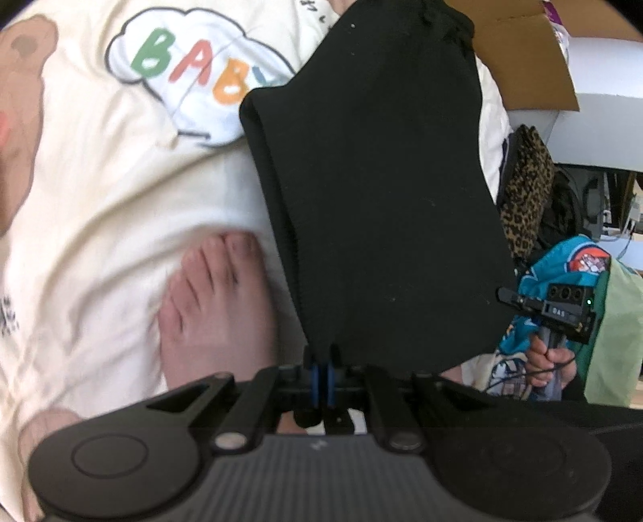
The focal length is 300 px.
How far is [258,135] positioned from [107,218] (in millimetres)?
102

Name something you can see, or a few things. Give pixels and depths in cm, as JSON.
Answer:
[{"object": "cream bedsheet", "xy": [101, 193], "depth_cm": 13.9}, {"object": "leopard-print fabric", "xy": [525, 189], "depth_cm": 46.2}, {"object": "teal printed cloth", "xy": [563, 265], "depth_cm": 58.0}]

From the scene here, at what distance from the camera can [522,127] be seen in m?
0.507

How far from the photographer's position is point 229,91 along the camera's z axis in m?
0.180

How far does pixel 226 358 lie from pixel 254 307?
4.3 cm

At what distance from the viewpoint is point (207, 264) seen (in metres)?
0.204

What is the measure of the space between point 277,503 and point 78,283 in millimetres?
176

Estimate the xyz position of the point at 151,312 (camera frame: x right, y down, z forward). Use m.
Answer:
(-0.114, 0.017, 0.185)

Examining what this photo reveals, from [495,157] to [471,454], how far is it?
60.1cm

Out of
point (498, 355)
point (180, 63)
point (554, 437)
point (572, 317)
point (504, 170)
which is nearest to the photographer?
point (554, 437)

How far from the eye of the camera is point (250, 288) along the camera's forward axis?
21.7cm

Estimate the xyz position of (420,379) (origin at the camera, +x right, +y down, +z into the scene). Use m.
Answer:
(0.033, 0.028, 0.088)

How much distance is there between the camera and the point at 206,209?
0.617 feet

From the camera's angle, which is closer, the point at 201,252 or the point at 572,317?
the point at 201,252

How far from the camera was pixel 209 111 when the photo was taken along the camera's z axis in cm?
17.4

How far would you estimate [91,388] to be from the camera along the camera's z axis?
0.523ft

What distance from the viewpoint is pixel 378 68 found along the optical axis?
0.710 ft
